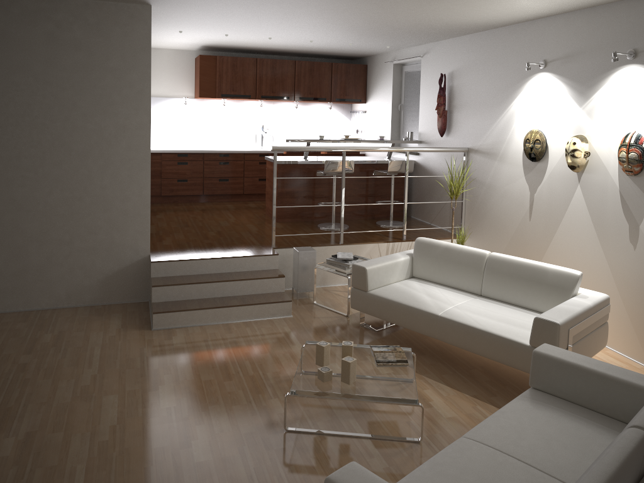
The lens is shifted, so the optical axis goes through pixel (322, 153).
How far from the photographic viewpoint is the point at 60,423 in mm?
3201

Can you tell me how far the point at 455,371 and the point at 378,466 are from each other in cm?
129

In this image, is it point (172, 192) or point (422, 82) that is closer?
point (422, 82)

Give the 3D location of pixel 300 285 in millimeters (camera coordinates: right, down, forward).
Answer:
(-215, 1313, 5457)

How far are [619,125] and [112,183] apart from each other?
440cm

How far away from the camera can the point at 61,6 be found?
486 centimetres

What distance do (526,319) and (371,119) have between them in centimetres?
528

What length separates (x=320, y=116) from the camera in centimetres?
953

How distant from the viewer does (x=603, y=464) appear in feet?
5.78

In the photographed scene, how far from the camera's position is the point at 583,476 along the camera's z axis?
5.63ft

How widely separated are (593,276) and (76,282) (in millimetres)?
4570

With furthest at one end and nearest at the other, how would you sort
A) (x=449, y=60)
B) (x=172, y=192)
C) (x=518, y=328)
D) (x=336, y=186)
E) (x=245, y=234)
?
(x=172, y=192), (x=336, y=186), (x=449, y=60), (x=245, y=234), (x=518, y=328)

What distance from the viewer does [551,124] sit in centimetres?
510

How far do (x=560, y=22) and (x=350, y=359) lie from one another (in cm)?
357

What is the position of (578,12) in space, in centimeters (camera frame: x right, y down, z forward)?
(223, -122, 480)

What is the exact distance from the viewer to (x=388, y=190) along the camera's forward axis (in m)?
7.48

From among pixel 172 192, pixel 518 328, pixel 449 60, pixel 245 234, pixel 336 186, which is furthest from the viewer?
pixel 172 192

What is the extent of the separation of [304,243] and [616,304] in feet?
9.68

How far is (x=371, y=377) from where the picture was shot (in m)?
3.35

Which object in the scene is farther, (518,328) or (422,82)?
(422,82)

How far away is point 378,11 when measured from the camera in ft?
16.7

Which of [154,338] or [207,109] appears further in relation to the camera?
[207,109]

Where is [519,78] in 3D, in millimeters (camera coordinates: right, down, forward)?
(1980, -745, 5514)
